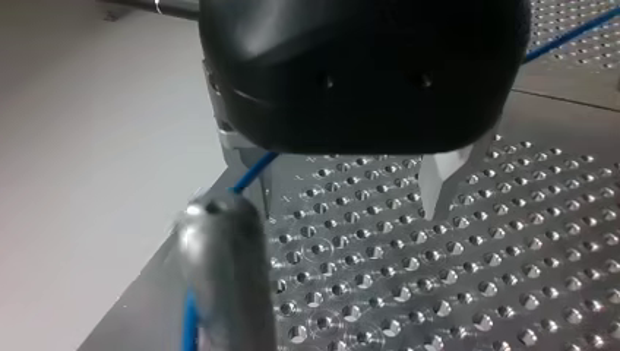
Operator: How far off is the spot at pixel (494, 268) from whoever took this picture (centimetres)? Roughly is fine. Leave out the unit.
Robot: 24
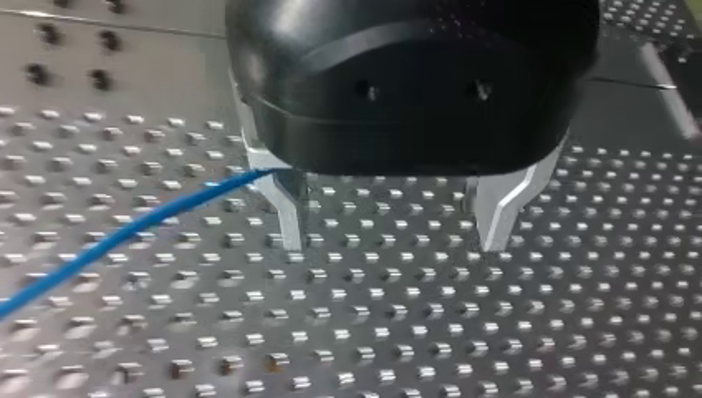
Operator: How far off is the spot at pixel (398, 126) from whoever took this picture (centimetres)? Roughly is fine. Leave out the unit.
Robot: 9
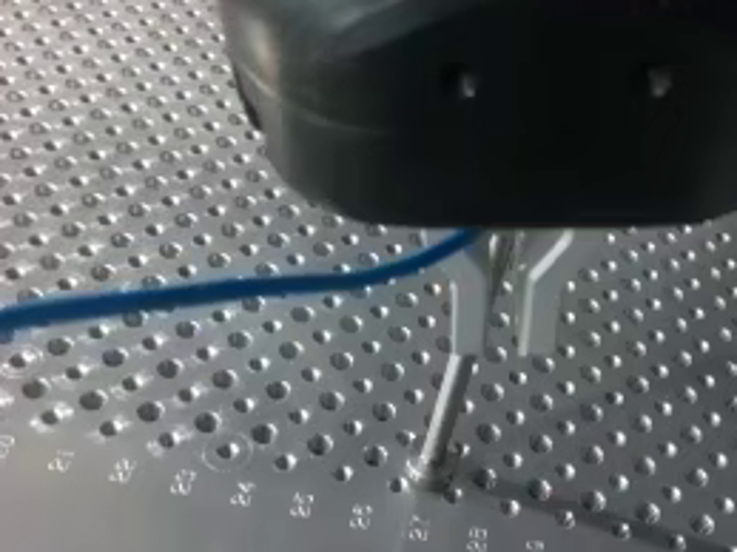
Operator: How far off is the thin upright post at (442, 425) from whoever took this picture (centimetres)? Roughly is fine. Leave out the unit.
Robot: 28
